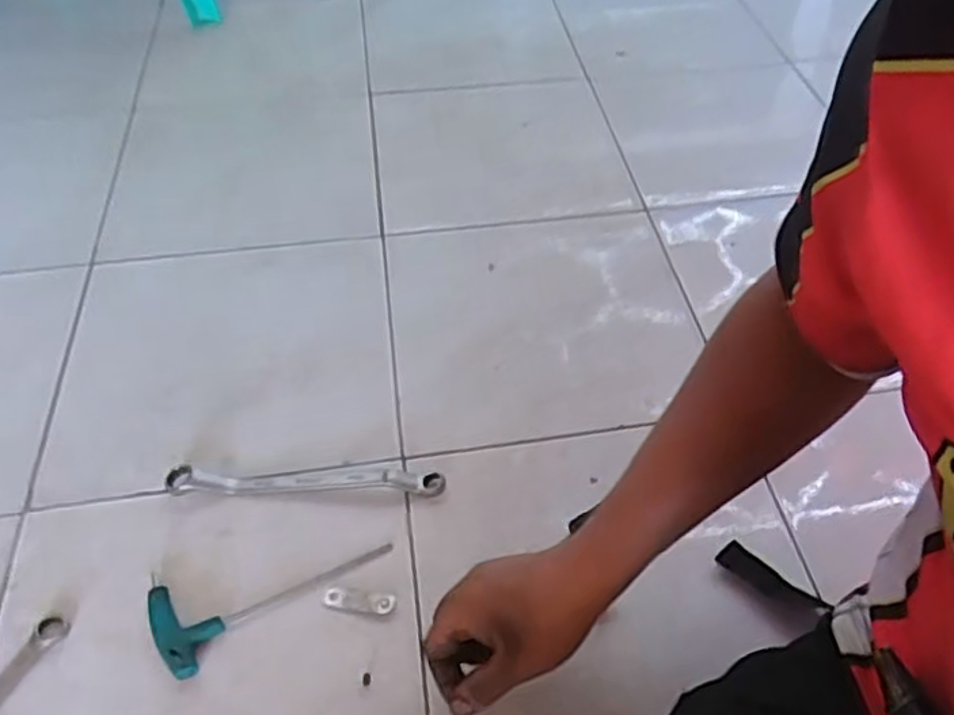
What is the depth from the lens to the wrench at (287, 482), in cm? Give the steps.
Opposite edges: (166, 478), (446, 483)
Real size parallel to the image plane ≈ 23.3 cm
Size in the image = √((446 − 166)² + (483 − 478)²) = 280 px
Focal length ≈ 800 px
Depth = focal length × real size / size in the image = 800 × 23.3 / 280 = 66.6 cm
